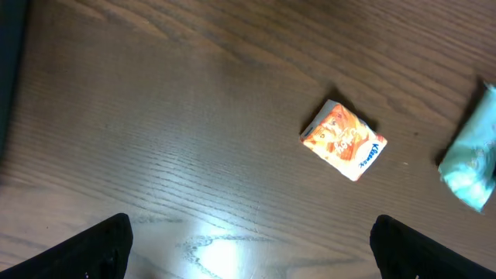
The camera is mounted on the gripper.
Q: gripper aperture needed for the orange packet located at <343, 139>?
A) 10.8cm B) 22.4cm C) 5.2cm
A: C
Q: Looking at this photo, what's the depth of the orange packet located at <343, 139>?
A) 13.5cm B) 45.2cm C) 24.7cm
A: C
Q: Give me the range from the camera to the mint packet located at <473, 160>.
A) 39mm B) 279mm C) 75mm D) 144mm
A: B
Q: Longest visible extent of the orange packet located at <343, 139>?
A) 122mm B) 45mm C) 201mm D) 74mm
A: D
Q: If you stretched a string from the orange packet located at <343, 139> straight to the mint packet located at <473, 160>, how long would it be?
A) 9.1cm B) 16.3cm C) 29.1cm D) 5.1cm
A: B
